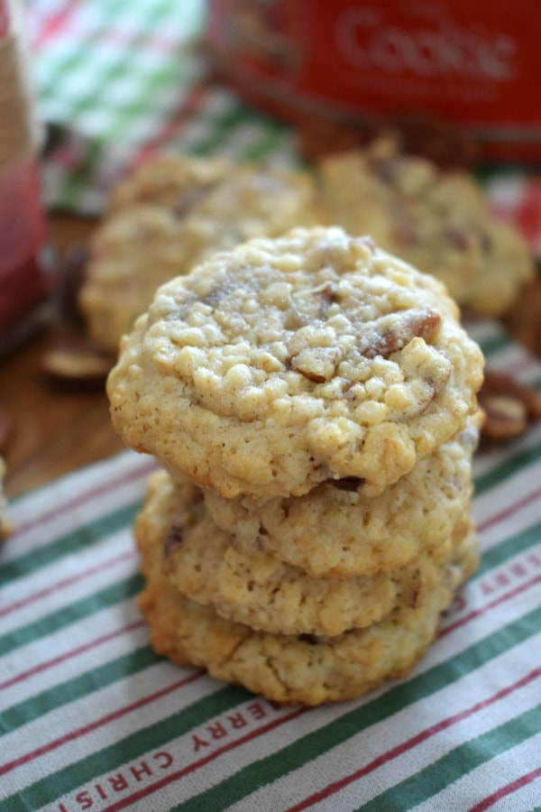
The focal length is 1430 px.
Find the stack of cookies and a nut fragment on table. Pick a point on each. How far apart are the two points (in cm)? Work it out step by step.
Stack of cookies: at (302, 462), depth ≈ 26.6 cm
Nut fragment on table: at (77, 366), depth ≈ 37.5 cm
Difference across the image ≈ 6.0 cm
Depth difference = 37.5 - 26.6 = 10.9 cm
Distance = sqrt(difference across the image^2 + depth difference^2) = sqrt(6.0^2 + 10.9^2) = 12.4 cm
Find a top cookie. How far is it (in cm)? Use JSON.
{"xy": [295, 368], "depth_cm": 27.5}
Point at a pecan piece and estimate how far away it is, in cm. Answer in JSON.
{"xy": [400, 331], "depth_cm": 27.8}
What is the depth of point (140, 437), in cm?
27.6
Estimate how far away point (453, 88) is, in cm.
43.2
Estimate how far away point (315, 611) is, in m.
0.282
